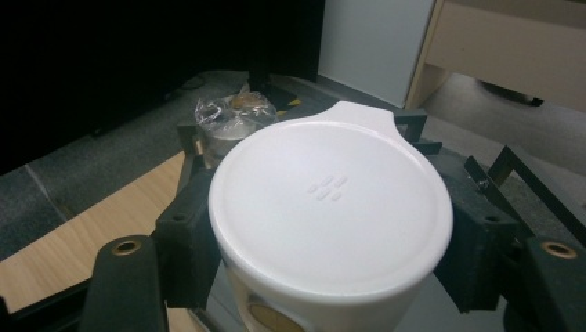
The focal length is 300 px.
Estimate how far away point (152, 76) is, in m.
1.551
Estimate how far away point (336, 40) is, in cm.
190.4
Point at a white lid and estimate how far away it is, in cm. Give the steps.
Location: (331, 206)
Opposite edges: (222, 246), (437, 174)
Span in the image = √((437 − 222)² + (246 − 174)²) = 227 px
Actual span ≈ 6.0 cm
Depth = focal length × actual span / span in the image = 300 × 6.0 / 227 = 7.9 cm
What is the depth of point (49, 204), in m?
1.242
